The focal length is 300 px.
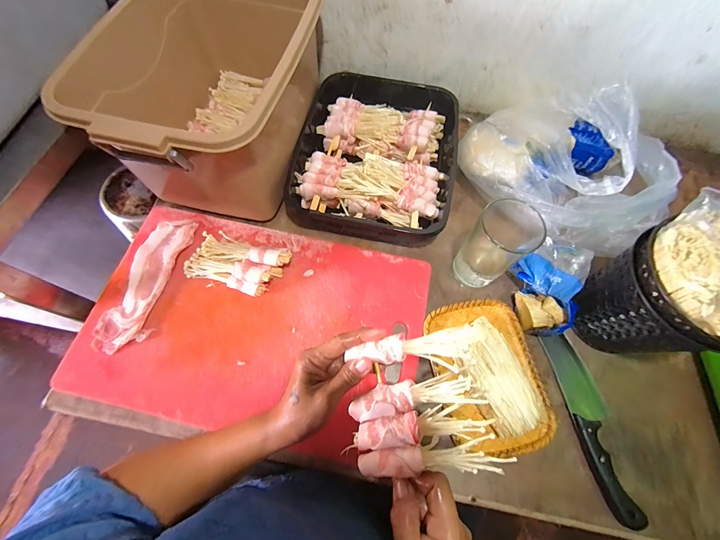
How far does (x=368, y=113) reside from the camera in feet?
1.70

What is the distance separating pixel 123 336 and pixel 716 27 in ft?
2.86

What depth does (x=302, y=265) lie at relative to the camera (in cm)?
44.2

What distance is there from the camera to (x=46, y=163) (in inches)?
13.98

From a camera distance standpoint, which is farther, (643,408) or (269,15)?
(269,15)

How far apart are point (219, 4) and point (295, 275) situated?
1.491 ft

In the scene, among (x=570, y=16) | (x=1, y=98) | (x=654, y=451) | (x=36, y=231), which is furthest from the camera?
(x=36, y=231)

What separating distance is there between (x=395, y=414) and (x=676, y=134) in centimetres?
69.3

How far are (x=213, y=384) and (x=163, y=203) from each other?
0.994ft

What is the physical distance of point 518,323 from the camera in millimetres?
409

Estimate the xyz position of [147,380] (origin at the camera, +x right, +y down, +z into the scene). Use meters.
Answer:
(-0.265, 0.139, 0.380)

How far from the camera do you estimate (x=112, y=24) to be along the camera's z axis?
375 millimetres

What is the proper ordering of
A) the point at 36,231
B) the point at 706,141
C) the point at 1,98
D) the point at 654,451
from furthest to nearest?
the point at 36,231 → the point at 706,141 → the point at 654,451 → the point at 1,98

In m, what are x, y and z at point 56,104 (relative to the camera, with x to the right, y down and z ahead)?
(-0.318, -0.173, 0.319)

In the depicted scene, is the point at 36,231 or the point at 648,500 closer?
the point at 648,500

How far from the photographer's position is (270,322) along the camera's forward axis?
16.16 inches

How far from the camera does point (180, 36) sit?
466 mm

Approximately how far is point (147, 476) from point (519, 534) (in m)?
1.12

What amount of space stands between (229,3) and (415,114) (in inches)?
13.87

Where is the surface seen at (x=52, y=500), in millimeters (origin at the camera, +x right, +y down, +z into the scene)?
(-256, 192, 253)

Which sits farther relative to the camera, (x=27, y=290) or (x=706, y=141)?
(x=706, y=141)

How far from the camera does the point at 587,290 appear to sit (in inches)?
15.10

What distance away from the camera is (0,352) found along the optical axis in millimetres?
1098
